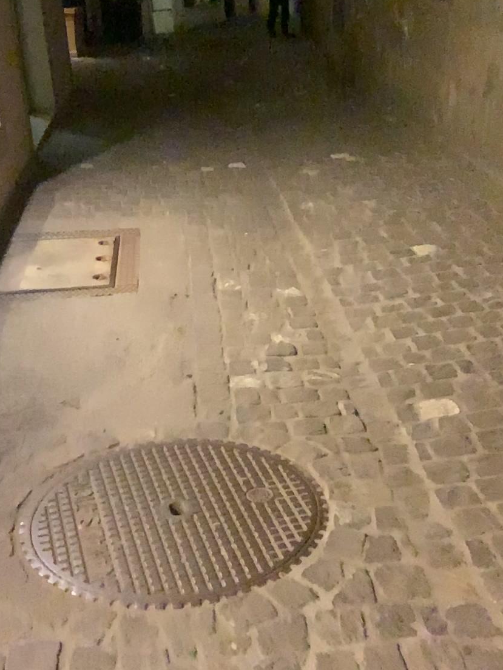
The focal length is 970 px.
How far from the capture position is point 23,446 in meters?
2.66

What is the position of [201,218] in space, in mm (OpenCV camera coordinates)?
(-235, -540, 4525)

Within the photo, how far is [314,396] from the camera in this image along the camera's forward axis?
287 centimetres

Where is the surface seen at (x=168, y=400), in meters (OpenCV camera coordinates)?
(-0.24, 0.20, 2.88)

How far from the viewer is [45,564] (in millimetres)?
2161

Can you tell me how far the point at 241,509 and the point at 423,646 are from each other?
615 millimetres

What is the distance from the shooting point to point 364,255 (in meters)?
3.99

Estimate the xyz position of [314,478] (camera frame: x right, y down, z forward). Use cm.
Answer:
(16, 37, 246)

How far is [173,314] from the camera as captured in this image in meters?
3.49

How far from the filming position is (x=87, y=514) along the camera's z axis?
7.66 ft

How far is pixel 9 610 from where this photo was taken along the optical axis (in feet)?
6.62

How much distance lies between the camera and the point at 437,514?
228 centimetres

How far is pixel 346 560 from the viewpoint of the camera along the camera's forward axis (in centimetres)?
214
